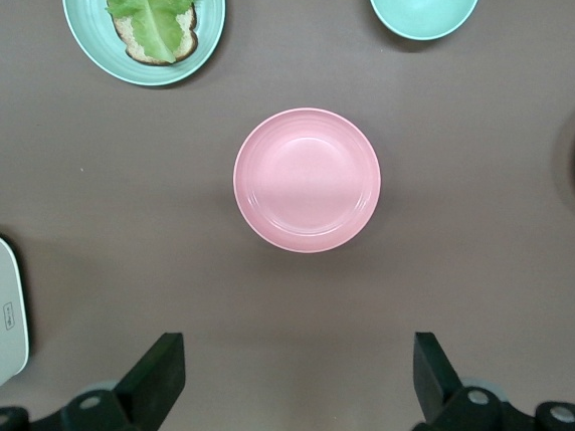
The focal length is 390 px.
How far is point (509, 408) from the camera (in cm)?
10.3
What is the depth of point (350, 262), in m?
0.576
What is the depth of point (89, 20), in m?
0.497
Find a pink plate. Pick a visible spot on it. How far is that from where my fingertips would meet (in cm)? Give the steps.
Where the fingertips would meet: at (300, 341), depth ≈ 16.4 cm
Pink plate: at (307, 169), depth ≈ 54.3 cm
Forward = object depth - fingertip depth = 54.3 - 16.4 = 37.9 cm
Right of the fingertips ≈ -1.4 cm
Down from the fingertips ≈ -9.7 cm
Straight-line distance = sqrt(forward^2 + right^2 + down^2) = sqrt(37.9^2 + (-1.4)^2 + (-9.7)^2) = 39.1 cm
